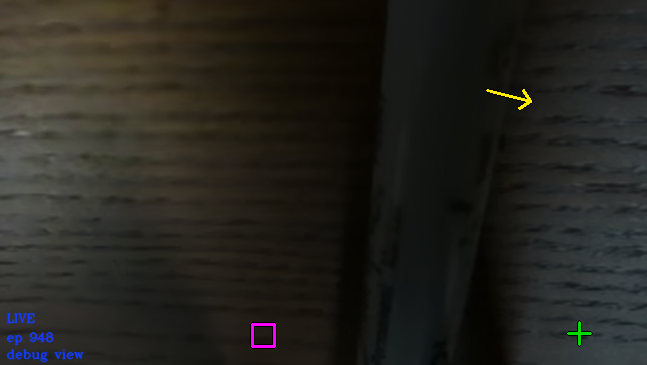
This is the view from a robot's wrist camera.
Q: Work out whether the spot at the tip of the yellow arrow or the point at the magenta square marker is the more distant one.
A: the point at the magenta square marker
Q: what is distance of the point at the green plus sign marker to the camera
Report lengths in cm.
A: 8.4 centimeters
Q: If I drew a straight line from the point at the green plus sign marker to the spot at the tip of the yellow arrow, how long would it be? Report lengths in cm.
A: 3.5 centimeters
